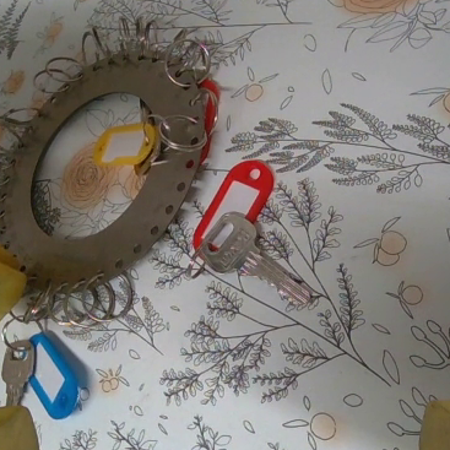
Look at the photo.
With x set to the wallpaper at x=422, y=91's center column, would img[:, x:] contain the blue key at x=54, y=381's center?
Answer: No.
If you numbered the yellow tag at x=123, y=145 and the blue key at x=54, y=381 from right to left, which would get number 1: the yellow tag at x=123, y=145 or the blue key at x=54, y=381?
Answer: The yellow tag.
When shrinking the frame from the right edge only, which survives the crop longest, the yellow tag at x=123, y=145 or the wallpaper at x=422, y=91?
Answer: The yellow tag.
